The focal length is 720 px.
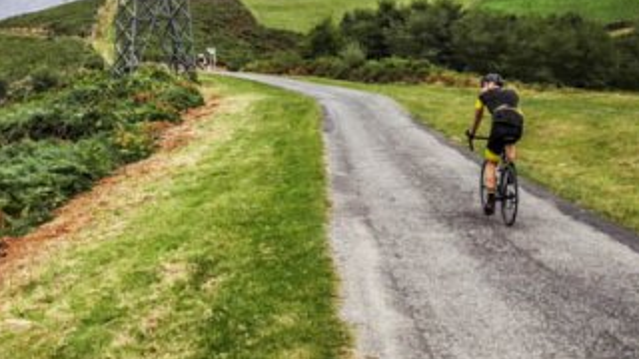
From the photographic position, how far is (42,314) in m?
9.22

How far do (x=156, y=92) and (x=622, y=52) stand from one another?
59.0 meters

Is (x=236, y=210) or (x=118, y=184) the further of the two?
(x=118, y=184)

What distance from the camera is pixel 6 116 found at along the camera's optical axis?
27526 mm

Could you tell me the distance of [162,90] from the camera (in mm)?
29459

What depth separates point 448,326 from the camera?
8.30 m

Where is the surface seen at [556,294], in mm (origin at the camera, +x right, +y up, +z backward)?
(2850, -1383, -9374)

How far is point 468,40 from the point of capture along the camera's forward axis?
75461 mm

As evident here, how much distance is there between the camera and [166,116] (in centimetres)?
2649

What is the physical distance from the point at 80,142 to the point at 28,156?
2.07m

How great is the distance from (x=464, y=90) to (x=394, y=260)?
97.1ft

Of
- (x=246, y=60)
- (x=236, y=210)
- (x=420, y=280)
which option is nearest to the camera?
(x=420, y=280)

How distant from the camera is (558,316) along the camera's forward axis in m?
8.61

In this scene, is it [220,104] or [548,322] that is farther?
[220,104]

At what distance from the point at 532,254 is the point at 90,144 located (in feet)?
47.0

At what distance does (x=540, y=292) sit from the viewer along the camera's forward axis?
30.9ft

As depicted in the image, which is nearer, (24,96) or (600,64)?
(24,96)

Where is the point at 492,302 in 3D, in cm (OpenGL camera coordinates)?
(202, -145, -906)

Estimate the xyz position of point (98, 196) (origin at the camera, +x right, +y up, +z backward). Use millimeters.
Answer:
(-5312, -417, -16838)

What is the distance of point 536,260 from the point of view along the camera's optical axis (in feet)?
35.5

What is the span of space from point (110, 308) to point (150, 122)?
16.9m

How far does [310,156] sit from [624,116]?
12.1 metres

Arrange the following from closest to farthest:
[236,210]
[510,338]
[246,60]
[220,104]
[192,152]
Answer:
[510,338] < [236,210] < [192,152] < [220,104] < [246,60]
